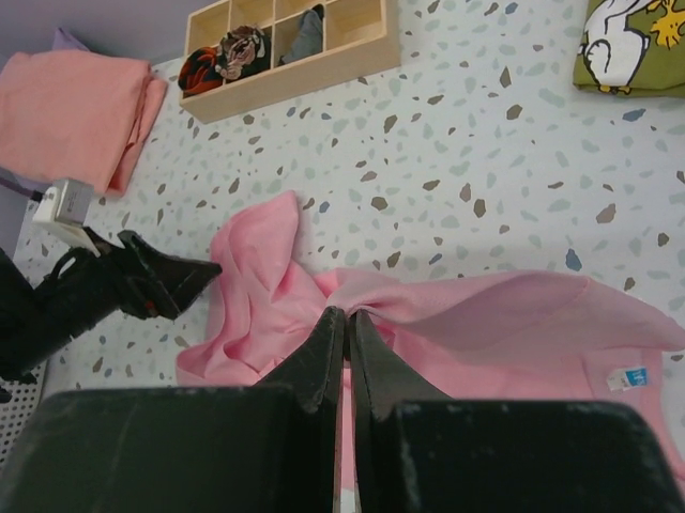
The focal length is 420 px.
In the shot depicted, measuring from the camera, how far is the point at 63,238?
39.8 cm

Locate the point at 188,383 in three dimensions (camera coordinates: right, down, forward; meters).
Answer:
(-0.183, 0.136, 0.473)

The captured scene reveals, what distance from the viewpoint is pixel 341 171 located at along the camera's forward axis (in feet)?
1.691

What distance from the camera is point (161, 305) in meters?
0.425

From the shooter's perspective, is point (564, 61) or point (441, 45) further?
point (441, 45)

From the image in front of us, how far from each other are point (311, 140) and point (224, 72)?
5.64 inches

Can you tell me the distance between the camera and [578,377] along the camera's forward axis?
13.89 inches

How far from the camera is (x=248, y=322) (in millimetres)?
492

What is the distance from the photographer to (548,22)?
455mm

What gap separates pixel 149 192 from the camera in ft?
2.116

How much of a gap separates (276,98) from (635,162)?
1.419 ft

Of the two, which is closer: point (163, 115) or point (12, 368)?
point (12, 368)

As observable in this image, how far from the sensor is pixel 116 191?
0.655 meters

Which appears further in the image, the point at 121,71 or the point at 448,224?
the point at 121,71

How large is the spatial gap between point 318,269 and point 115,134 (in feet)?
1.382

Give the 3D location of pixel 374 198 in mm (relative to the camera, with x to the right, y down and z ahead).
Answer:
(27, -75, 489)

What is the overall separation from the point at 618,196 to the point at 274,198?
38.2 centimetres

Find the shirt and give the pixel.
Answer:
[514,321]
